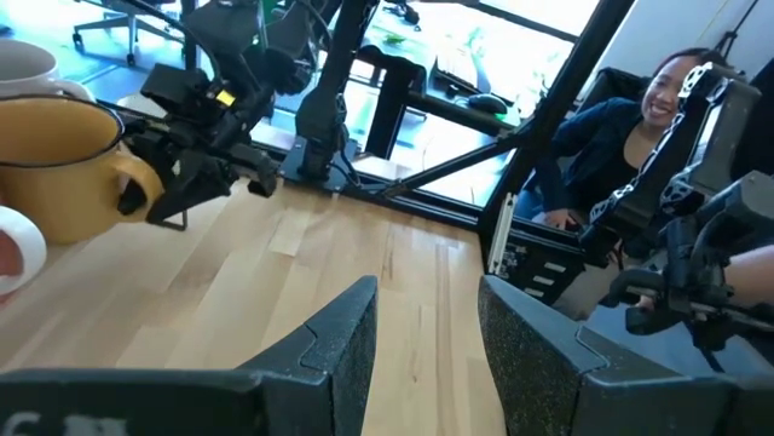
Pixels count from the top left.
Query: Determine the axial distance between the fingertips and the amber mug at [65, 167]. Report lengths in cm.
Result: 21.3
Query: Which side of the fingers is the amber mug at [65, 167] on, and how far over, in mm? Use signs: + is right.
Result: -275
